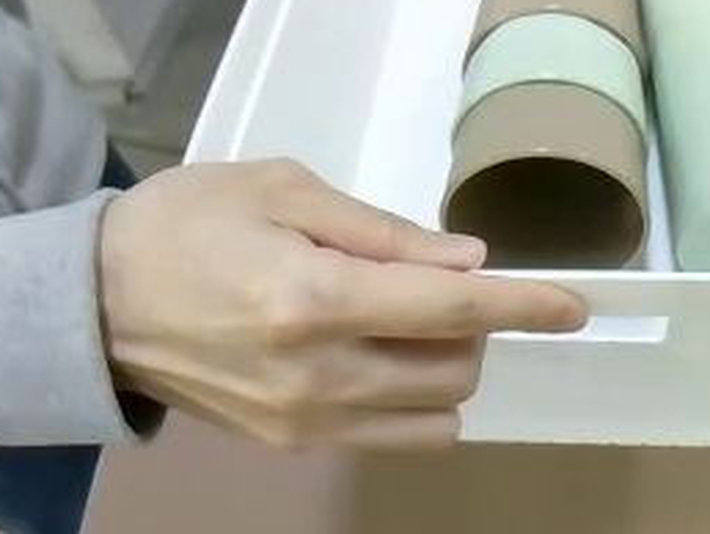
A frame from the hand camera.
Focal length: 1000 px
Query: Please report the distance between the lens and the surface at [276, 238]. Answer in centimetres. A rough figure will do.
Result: 28
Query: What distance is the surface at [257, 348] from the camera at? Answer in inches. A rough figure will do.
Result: 11
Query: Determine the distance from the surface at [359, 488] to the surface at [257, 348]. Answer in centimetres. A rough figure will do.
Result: 31
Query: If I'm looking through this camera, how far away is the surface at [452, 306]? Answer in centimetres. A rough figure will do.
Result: 27
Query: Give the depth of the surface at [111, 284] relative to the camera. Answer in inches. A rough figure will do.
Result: 12
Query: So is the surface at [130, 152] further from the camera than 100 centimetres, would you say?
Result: yes
